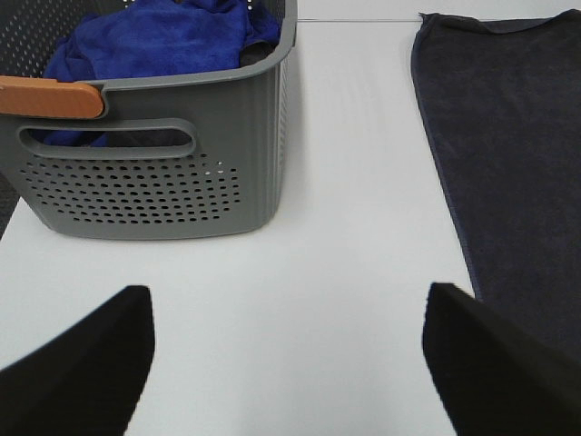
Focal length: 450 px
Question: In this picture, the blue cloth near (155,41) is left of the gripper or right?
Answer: Left

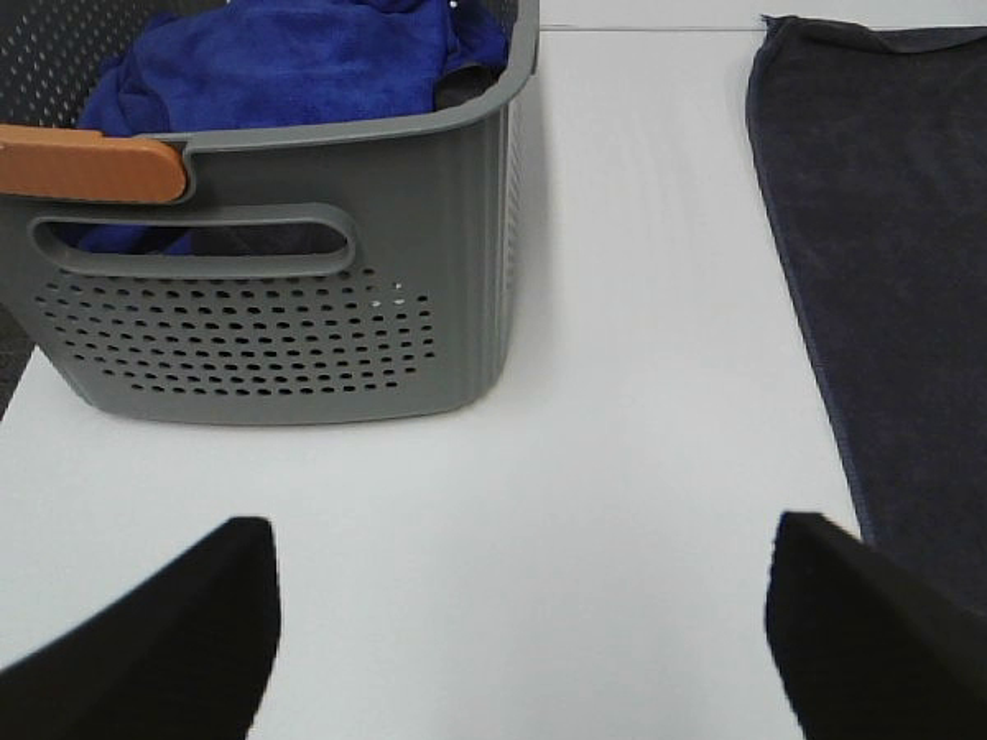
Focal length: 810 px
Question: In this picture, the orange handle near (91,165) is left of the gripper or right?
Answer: Left

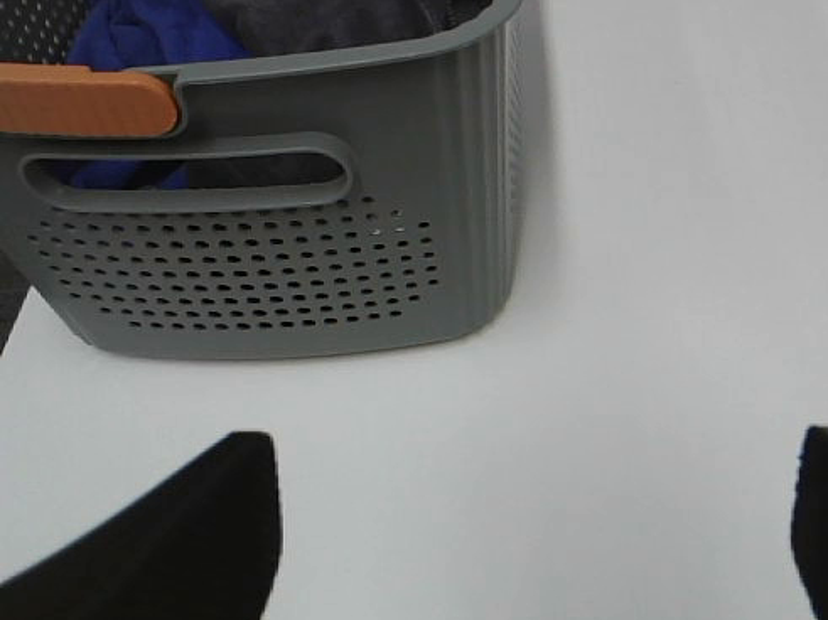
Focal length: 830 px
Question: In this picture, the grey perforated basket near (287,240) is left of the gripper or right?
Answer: Left

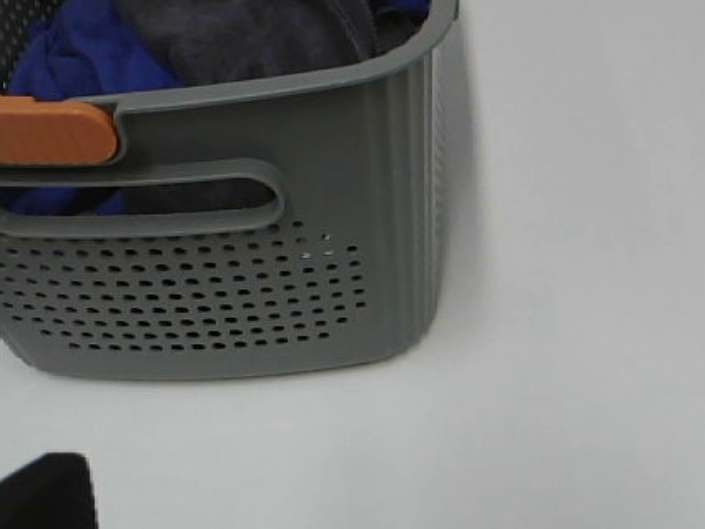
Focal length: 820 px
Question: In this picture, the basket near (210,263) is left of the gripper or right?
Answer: Left

